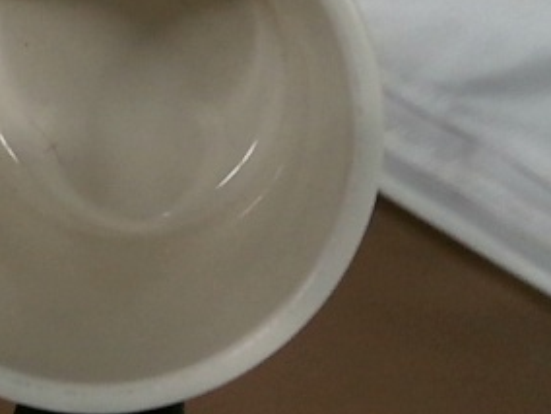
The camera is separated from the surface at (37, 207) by 19.7 centimetres.
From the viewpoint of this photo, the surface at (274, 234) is 16.5 centimetres away.
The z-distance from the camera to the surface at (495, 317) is 33.2 centimetres.
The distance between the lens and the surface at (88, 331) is 15.4 centimetres.
